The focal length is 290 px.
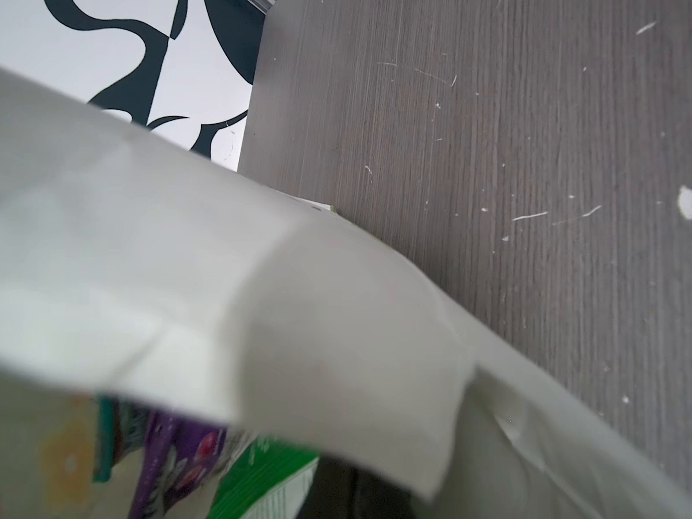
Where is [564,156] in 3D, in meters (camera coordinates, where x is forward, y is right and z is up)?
(0.146, 0.114, 0.050)

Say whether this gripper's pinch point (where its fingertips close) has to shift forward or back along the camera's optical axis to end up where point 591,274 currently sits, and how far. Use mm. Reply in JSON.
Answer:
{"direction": "forward", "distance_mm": 36}

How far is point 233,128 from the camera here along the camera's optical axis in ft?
1.69

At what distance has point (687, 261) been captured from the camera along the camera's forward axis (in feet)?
0.36

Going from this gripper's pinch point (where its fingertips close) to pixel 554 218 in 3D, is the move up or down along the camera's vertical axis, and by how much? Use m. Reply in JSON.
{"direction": "up", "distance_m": 0.067}

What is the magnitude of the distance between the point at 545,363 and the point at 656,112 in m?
0.12

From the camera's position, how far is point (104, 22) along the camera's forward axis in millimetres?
400

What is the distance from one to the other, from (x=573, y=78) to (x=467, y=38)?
0.275 ft

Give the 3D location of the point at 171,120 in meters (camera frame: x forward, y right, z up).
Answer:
(0.456, -0.275, 0.207)

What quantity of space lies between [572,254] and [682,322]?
43 mm

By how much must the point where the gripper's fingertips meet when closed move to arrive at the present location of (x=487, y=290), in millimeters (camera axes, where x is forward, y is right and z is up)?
(69, 80, 31)

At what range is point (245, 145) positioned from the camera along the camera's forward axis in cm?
47.3

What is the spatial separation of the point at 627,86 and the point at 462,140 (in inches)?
3.17

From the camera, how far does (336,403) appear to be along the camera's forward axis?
0.10 m

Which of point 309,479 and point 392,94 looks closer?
point 309,479

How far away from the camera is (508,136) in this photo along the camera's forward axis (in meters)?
0.17

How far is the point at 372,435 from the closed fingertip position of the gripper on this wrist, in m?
0.02

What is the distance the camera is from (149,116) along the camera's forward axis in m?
0.44

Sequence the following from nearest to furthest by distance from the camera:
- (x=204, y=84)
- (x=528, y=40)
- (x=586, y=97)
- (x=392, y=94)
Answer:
1. (x=586, y=97)
2. (x=528, y=40)
3. (x=392, y=94)
4. (x=204, y=84)

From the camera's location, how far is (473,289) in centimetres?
17.1

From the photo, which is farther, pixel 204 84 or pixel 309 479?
pixel 204 84

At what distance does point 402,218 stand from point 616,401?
146mm

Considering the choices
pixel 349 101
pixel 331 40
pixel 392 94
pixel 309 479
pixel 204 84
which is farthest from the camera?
pixel 204 84

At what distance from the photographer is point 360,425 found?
8.1 cm

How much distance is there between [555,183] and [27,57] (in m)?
0.57

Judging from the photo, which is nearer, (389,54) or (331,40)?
(389,54)

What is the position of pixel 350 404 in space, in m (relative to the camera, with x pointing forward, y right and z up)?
(0.089, 0.002, -0.040)
